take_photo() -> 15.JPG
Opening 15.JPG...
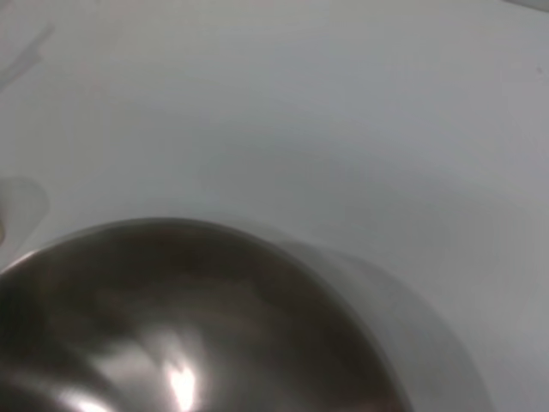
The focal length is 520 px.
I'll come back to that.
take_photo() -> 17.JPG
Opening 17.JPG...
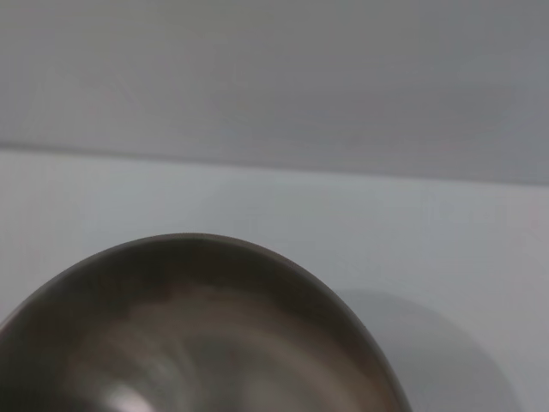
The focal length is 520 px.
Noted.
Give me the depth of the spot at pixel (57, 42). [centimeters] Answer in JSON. {"result_cm": 45.3}
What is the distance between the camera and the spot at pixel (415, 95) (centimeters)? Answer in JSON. {"result_cm": 39.6}
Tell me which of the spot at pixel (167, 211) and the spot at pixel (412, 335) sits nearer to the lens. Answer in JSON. {"result": "spot at pixel (412, 335)"}
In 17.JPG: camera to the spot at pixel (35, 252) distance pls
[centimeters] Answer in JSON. {"result_cm": 50.3}
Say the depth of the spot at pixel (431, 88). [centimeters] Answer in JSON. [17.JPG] {"result_cm": 38.8}
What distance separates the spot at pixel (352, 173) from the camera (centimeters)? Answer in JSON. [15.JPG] {"result_cm": 33.0}
